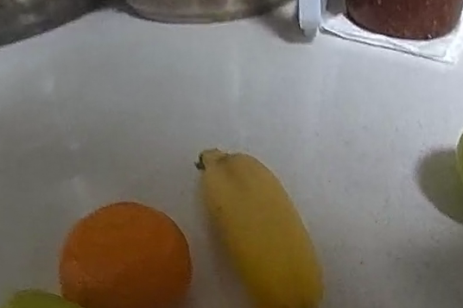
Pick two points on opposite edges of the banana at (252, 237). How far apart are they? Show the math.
Actual span ≈ 2.9 cm
Edges: (227, 251), (297, 214)
Apparent span = sqrt((297 - 227)^2 + (251 - 214)^2) = 79 px
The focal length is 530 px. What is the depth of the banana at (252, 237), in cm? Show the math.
Depth = focal length * actual span / apparent span = 530 * 2.9 / 79 = 19.5 cm
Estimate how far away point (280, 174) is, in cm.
24.0
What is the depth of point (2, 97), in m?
0.312
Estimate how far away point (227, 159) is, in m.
0.220
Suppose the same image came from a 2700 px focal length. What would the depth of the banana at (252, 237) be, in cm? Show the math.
Depth = focal length * actual span / apparent span = 2700 * 2.9 / 79 = 99.1 cm
